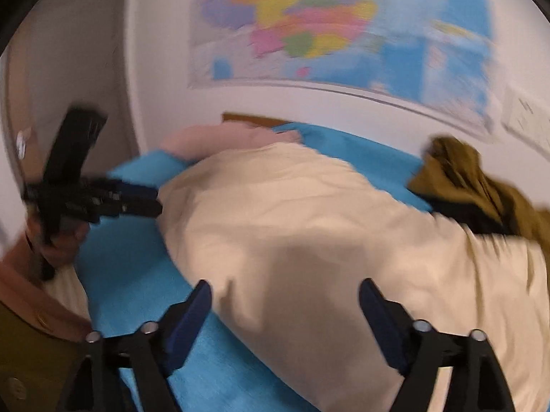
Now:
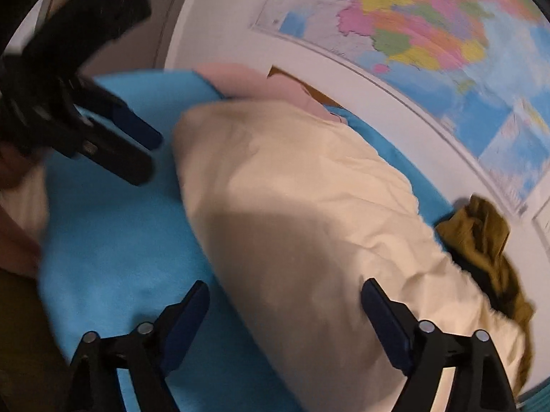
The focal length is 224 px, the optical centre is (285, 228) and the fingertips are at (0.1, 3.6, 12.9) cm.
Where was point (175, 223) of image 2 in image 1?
[174, 276]
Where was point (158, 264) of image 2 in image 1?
[166, 299]
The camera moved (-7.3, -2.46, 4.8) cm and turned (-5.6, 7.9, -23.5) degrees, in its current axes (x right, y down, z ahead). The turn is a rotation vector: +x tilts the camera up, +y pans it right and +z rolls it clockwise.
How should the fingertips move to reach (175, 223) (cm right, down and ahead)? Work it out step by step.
Same point in image 1: (174, 276)
Lens distortion: too large to triangulate
Depth by eye ≈ 15.1 cm
Right of the camera ≈ -8.1 cm
Down from the camera ≈ -0.4 cm
Offset = (right, down, depth) - fingertips = (-8.1, -0.4, 15.1) - (0.1, 3.6, 12.9) = (-8.2, -4.0, 2.2) cm
Would closing now pinch that exact spot? no
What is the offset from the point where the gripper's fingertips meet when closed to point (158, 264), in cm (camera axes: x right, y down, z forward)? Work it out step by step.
Same point in image 1: (166, 299)
Lens distortion: too large to triangulate
Depth by eye ≈ 12.7 cm
Right of the camera ≈ -8.2 cm
Down from the camera ≈ 2.3 cm
Offset = (right, down, depth) - fingertips = (-8.2, 2.3, 12.7) - (0.1, 3.6, 12.9) = (-8.3, -1.3, -0.2) cm
Would closing now pinch that exact spot? no
